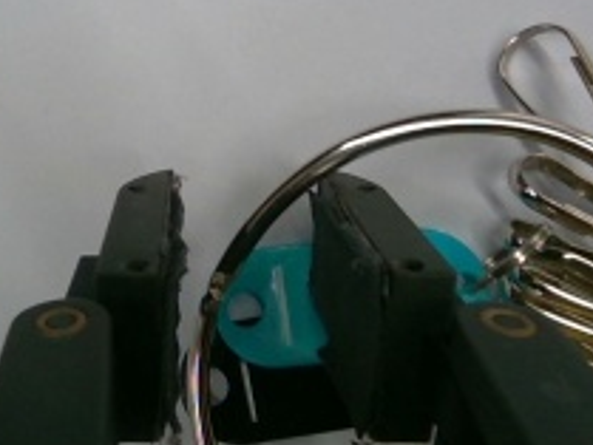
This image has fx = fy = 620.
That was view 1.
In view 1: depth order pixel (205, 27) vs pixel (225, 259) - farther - Pixel (205, 27).
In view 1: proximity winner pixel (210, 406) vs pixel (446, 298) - Pixel (446, 298).
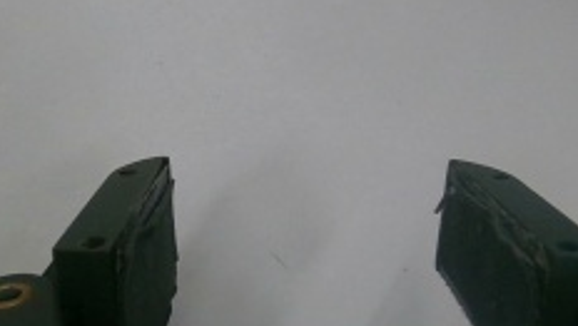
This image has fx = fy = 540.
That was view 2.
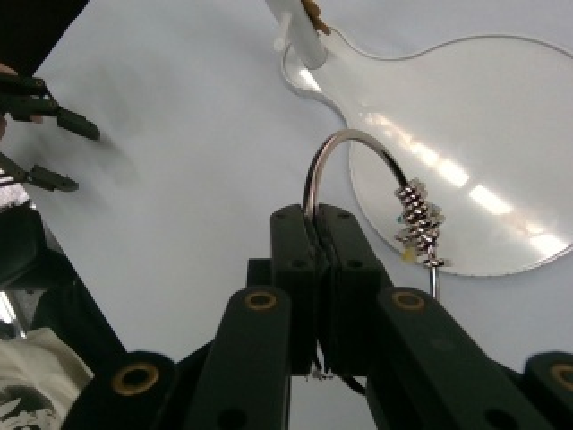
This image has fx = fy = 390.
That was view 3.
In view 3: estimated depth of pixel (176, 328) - 34.7cm.
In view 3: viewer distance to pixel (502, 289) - 26.0cm.
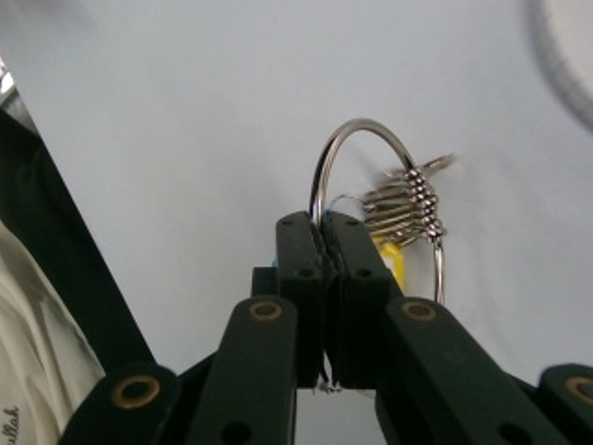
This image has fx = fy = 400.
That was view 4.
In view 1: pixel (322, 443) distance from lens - 11.9cm.
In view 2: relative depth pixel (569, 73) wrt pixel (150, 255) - 10.5cm.
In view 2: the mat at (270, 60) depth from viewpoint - 16.2cm.
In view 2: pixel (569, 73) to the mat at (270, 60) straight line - 10.8cm.
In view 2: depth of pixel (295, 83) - 16.1cm.
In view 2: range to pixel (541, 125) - 18.1cm.
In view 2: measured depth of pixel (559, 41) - 20.0cm.
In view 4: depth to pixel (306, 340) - 8.0cm.
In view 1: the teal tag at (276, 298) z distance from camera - 10.3cm.
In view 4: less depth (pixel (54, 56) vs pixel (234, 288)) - Pixel (234, 288).
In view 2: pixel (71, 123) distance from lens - 13.7cm.
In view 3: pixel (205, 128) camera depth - 36.4cm.
